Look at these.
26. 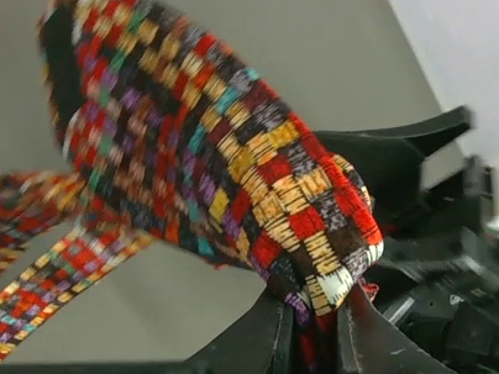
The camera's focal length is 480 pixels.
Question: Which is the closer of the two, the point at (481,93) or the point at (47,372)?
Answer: point at (47,372)

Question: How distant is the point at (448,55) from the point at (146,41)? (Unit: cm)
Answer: 63.9

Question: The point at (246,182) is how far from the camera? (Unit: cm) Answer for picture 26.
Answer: 12.6

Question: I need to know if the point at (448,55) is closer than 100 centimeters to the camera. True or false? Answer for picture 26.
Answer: True

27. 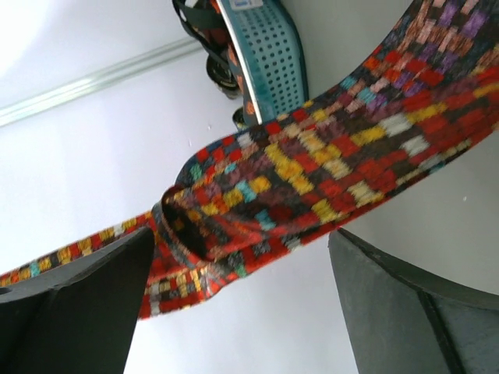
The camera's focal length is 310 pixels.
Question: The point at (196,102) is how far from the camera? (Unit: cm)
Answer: 74.2

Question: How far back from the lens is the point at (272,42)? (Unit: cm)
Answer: 41.6

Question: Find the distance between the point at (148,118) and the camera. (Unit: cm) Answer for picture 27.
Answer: 74.8

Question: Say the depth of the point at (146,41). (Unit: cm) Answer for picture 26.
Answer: 16.2

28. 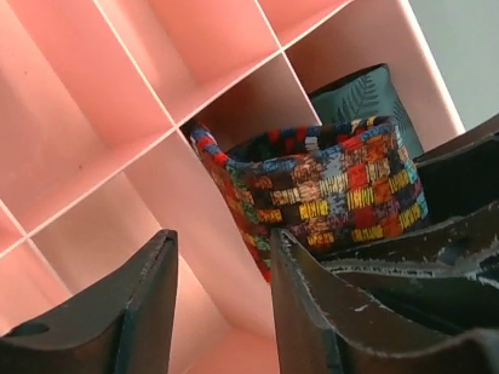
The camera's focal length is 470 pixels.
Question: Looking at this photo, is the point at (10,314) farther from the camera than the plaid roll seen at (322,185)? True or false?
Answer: True

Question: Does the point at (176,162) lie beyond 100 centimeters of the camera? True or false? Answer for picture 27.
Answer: False

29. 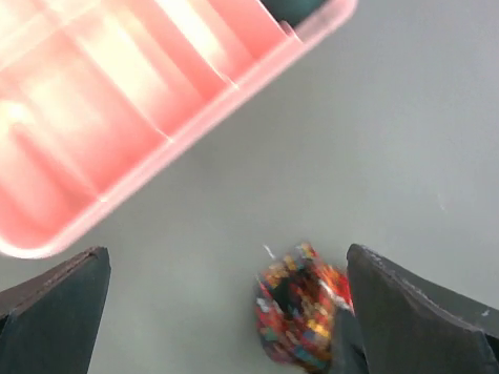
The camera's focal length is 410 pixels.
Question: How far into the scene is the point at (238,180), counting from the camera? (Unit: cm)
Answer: 36.4

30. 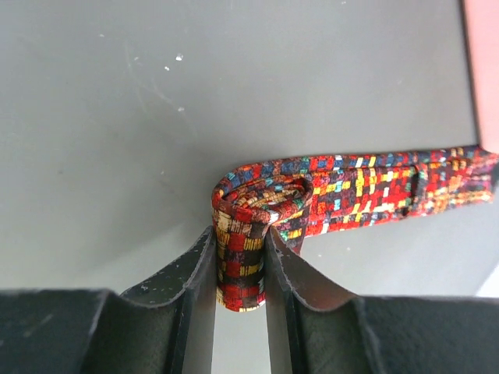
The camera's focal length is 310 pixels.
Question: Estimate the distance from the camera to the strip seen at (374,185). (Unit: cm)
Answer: 22.6

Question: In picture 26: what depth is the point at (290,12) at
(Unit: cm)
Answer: 56.0

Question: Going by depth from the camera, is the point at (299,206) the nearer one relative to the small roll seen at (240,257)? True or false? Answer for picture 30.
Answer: False

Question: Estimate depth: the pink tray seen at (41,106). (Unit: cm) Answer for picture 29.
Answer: 31.4

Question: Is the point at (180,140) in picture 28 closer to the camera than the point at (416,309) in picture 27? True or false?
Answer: False

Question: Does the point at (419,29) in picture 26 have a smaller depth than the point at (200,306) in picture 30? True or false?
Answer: False

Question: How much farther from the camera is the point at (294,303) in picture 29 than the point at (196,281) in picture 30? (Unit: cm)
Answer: 26.9

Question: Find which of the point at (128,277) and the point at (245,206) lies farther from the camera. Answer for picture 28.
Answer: point at (245,206)

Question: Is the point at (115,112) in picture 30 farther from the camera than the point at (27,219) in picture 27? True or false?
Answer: False

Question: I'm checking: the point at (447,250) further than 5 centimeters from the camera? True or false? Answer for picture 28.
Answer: True

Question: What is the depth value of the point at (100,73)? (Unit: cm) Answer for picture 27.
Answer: 76.2

